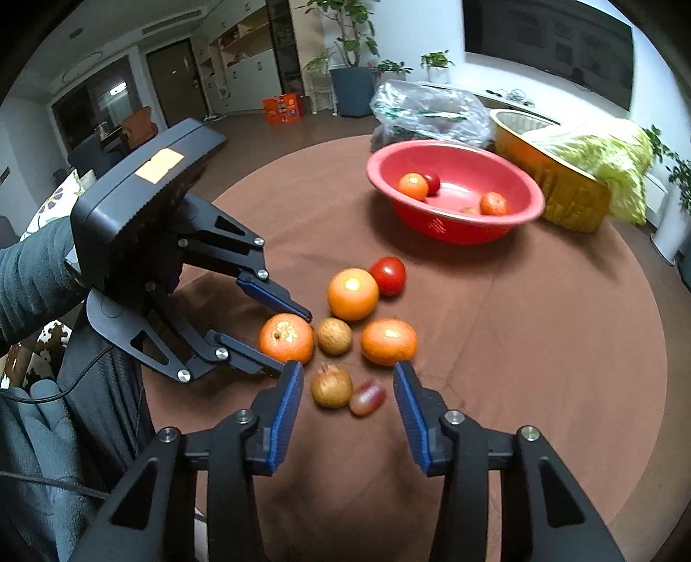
**Question:** Looking at this photo, is the surface at column 363, row 83 or the round brown-clothed bench @ column 540, row 346 farther from where the picture was taken? Reply in plain English.
**Answer:** The surface at column 363, row 83 is the more distant one.

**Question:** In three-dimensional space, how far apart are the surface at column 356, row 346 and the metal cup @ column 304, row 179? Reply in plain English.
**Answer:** There isn't a metal cup in this view.

**Question:** Which is the closer of the two, the surface at column 332, row 225 or the surface at column 290, row 183? Reply in plain English.
**Answer:** Pretty sure it's the surface at column 332, row 225.

